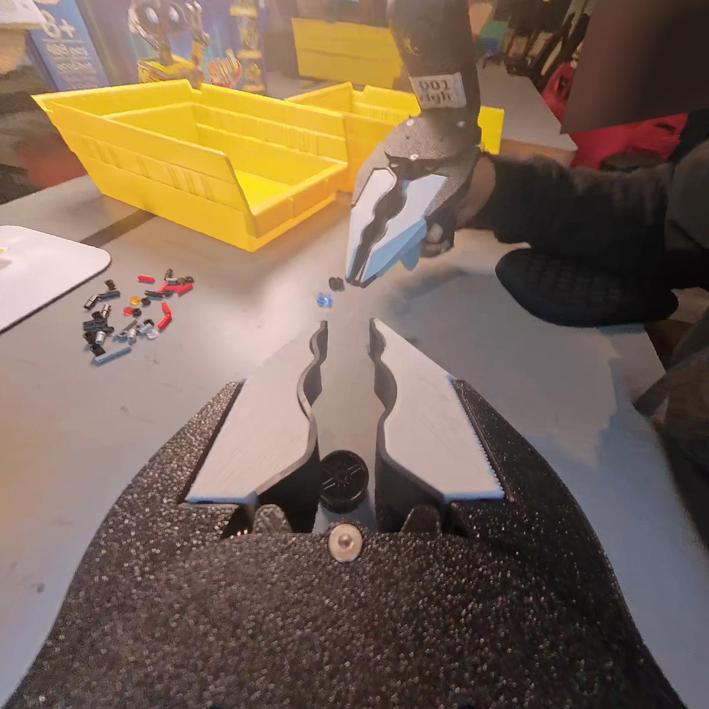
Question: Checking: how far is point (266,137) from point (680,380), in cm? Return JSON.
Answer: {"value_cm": 55.2}

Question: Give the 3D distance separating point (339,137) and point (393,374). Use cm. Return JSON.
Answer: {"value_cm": 42.3}

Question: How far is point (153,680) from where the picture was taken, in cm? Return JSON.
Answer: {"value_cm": 3.8}

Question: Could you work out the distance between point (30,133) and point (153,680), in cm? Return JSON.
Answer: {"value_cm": 278.2}

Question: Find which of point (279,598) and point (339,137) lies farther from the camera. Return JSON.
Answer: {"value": "point (339,137)"}

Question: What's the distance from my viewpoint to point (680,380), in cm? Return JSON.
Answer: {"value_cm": 21.4}

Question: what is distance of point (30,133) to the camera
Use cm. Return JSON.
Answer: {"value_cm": 169.3}

